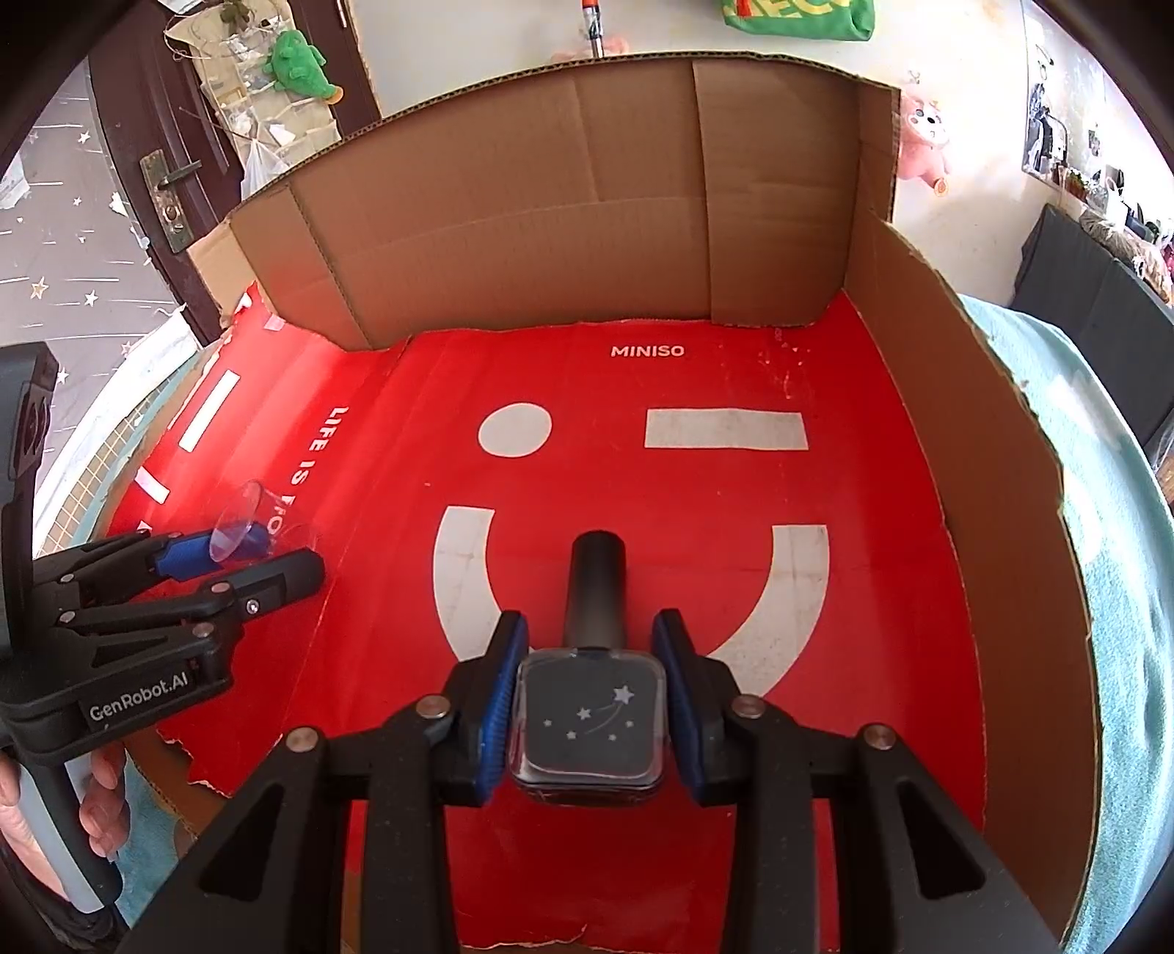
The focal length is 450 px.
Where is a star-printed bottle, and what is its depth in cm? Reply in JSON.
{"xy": [591, 727], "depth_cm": 8.4}
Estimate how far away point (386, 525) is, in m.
0.168
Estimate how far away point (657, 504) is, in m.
0.157
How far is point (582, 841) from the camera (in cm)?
9.7
